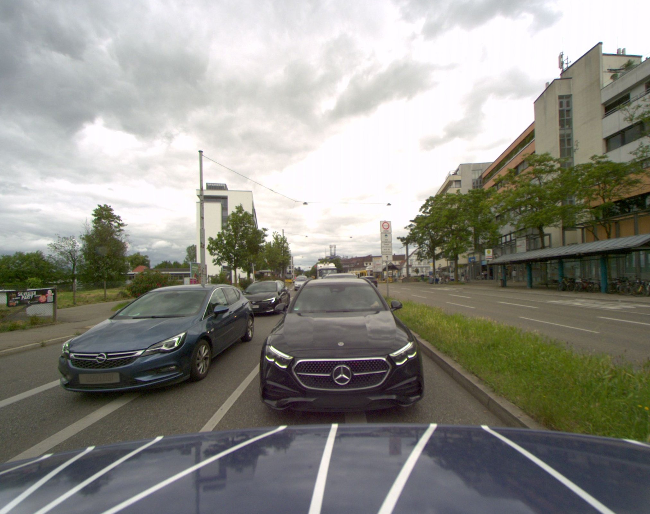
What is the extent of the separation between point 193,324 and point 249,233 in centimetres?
2553

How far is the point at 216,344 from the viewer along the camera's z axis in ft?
16.5

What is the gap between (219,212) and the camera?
76.4 m

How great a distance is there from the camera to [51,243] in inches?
1799

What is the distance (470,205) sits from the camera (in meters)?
39.5

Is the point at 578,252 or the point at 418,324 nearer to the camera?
the point at 418,324

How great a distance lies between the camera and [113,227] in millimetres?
51825

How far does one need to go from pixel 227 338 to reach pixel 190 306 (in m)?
2.05

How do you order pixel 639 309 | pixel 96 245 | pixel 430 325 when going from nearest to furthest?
1. pixel 430 325
2. pixel 639 309
3. pixel 96 245

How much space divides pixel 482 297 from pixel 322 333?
2010cm

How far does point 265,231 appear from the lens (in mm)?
30579

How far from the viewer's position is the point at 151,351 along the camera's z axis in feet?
12.6

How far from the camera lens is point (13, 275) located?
38.0 m

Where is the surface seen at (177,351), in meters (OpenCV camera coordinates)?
(-2.03, 1.31, 4.01)

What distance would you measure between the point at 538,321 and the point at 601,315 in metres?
4.13

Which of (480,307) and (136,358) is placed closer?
(136,358)

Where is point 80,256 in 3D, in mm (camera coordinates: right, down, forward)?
(-37079, 116, 46123)

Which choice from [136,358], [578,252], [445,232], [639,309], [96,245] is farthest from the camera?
[96,245]

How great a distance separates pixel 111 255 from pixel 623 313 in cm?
5979

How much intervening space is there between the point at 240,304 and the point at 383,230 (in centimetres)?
922

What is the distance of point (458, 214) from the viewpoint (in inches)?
1551

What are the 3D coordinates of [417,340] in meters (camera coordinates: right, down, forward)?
(2.09, 1.89, 6.34)
